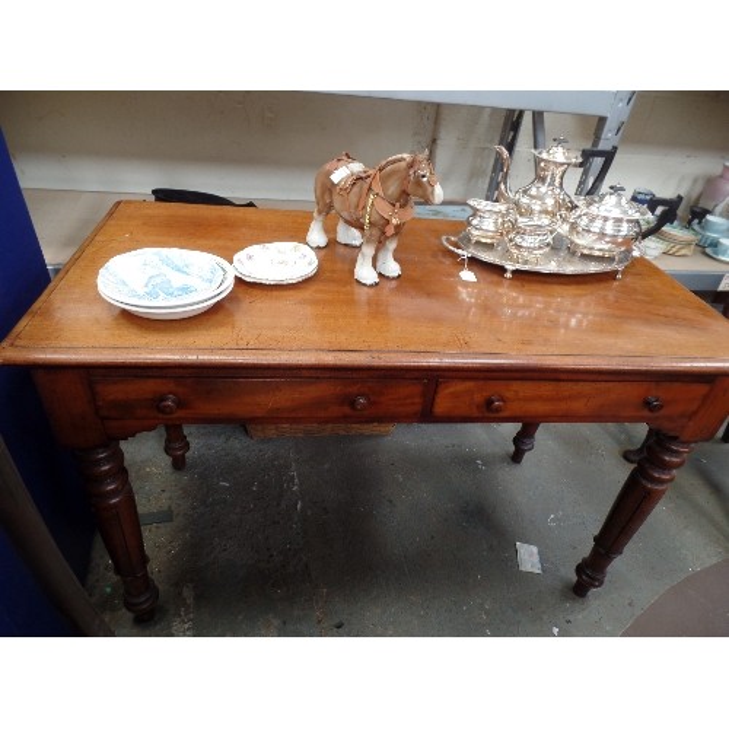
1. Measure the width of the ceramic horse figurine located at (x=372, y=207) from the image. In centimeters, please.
26.9 cm.
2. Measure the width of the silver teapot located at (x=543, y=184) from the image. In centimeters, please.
22.1 cm.
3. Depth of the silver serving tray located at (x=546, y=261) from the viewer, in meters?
1.382 m.
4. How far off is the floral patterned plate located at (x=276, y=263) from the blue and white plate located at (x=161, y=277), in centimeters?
23.6 cm.
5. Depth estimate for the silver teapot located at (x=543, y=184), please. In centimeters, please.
139.5 cm.
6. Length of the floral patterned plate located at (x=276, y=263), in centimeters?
17.1 cm.
